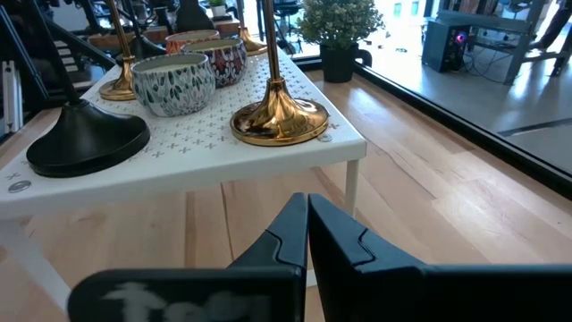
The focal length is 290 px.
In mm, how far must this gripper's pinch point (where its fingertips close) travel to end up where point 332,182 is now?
259

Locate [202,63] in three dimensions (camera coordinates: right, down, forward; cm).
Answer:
(-5.9, -7.1, 20.6)

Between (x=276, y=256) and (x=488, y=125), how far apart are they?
2.666 metres

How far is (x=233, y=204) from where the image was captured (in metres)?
0.338

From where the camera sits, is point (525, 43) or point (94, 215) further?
point (525, 43)

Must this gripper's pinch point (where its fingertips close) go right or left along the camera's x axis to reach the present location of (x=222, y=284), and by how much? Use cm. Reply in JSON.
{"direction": "left", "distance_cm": 1.8}

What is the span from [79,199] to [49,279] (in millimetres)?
73

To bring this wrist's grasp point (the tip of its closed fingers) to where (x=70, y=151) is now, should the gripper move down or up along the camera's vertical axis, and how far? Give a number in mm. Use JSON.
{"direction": "up", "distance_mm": 25}

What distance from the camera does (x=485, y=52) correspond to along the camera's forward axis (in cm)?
318.5

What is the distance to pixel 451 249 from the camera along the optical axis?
27.2 cm

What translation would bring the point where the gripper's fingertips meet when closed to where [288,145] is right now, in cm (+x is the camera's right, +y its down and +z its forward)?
(-0.9, -2.9, 6.3)

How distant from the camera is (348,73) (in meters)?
0.662

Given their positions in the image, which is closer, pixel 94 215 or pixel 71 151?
pixel 71 151

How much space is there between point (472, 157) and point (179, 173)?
1.280 feet

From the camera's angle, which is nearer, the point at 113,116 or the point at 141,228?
the point at 113,116

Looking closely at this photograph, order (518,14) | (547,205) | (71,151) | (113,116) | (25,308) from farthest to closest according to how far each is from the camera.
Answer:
(518,14) → (547,205) → (25,308) → (113,116) → (71,151)

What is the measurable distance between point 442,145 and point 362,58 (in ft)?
1.302

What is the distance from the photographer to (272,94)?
0.179 metres

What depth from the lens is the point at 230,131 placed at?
0.192 m

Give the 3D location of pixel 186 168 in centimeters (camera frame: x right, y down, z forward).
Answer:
(-5.4, 0.3, 15.8)

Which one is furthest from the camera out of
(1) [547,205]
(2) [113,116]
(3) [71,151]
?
(1) [547,205]

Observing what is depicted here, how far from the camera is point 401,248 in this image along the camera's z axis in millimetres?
277

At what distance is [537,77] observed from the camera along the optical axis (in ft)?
9.590

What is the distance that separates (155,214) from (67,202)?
193 millimetres

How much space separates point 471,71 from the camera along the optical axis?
321.6cm

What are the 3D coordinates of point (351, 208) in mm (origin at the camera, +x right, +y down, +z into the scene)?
(47, 32, 205)

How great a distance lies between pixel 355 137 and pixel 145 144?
0.425ft
